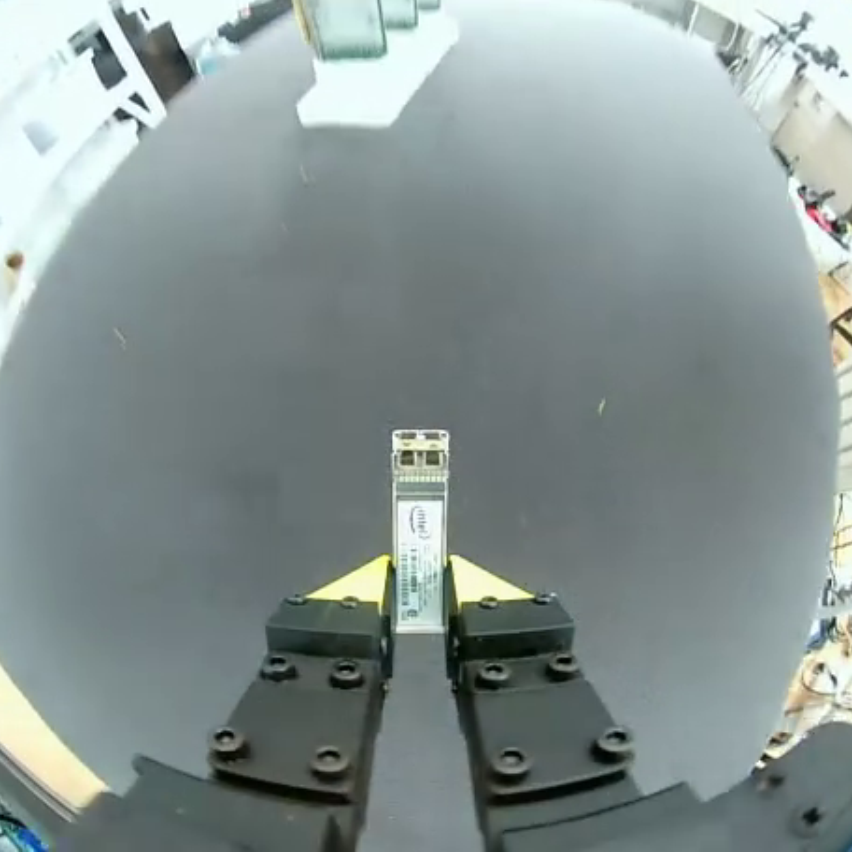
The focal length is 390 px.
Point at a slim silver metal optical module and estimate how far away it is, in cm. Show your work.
Location: (419, 449)
Edges: (393, 531), (445, 531)
Apparent size = 445 - 393 = 52 px
Physical size ≈ 1.4 cm
Depth = focal length · physical size / apparent size = 390 · 1.4 / 52 = 10.5 cm
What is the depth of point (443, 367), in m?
0.179
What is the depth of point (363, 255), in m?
0.198
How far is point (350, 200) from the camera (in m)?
0.210
